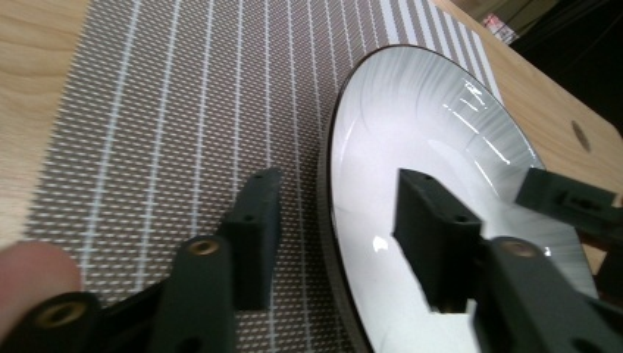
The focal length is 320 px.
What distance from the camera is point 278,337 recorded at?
0.098 meters

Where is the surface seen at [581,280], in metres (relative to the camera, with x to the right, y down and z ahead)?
(0.146, 0.056, 0.172)

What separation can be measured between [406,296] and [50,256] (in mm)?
116

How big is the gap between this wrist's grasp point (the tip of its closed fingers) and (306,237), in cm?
1.9

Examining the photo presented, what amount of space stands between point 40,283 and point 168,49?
8.5cm

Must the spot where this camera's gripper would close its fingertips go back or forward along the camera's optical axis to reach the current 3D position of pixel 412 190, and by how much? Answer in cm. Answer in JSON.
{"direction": "back", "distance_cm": 2.8}

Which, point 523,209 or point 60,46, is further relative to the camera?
point 523,209

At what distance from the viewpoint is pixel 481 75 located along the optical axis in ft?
0.921

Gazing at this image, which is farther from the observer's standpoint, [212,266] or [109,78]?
[109,78]

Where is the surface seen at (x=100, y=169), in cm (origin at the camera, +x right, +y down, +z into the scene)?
(-5.8, -0.2, 8.7)

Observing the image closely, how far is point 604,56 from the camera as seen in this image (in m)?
1.143

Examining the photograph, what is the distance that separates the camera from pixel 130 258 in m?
0.084

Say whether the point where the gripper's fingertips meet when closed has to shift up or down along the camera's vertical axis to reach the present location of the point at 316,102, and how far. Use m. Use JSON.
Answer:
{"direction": "up", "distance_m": 0.041}

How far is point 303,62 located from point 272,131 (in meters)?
0.046

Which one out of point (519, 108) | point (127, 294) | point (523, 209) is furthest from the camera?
point (519, 108)

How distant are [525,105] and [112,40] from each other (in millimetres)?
364

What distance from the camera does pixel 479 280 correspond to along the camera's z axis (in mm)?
69

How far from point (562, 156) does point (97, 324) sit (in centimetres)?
41.6

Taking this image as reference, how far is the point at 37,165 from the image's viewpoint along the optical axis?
80 mm

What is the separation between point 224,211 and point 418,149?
11.1cm

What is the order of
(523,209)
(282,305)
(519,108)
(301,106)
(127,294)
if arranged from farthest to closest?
(519,108), (523,209), (301,106), (282,305), (127,294)

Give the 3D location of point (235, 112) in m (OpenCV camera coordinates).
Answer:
(-0.028, -0.024, 0.119)

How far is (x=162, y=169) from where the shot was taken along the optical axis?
0.097 metres

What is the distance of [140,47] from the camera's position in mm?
107

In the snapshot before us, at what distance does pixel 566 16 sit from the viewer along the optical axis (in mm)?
1188

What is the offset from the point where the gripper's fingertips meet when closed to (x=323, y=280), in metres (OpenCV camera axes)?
(-0.005, 0.030, 0.001)

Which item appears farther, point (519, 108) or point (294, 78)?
point (519, 108)
